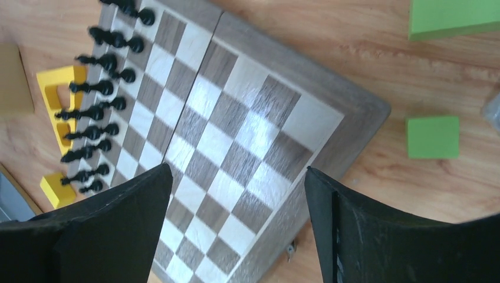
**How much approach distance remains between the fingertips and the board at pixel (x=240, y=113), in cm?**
roughly 6.5cm

